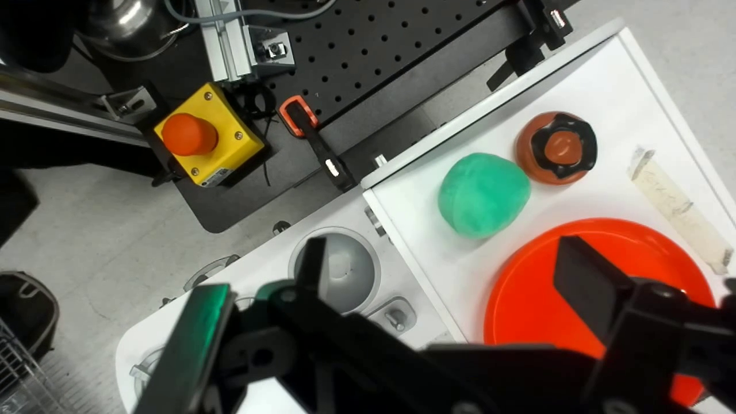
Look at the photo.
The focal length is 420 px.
Is the brown round toy small enough across to fit between gripper fingers set to 100 millimetres? Return a boolean. Answer: True
Would the brown round toy need to be nudged right or left to be horizontally centred in the image? Answer: left
Which way sideways should the green ball move so that it sits halfway across the photo horizontally? Answer: left
Up or down in the image: which way must the red-orange plate near (x=529, y=298) move to reach the brown round toy? Answer: up
